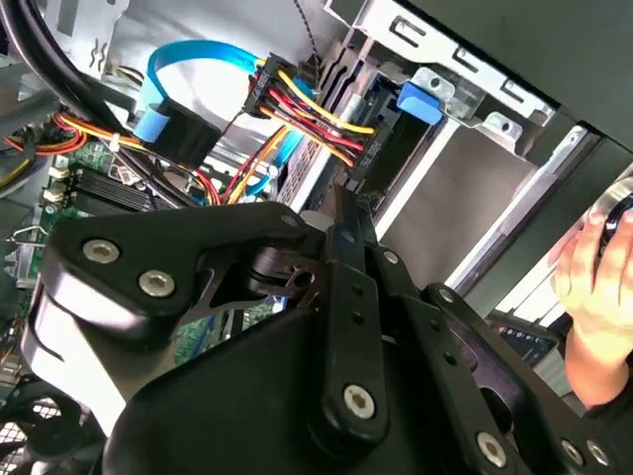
[request] what is distance of the surface at <32, 284> to the camera
Measure in millimetres.
[reply] ~324mm
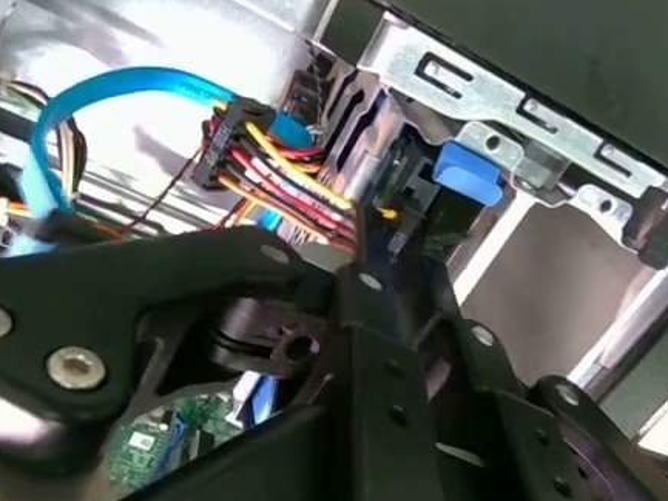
[request] what is distance of the surface at <347, 298> to the camera
Measure in millimetres.
[reply] ~113mm
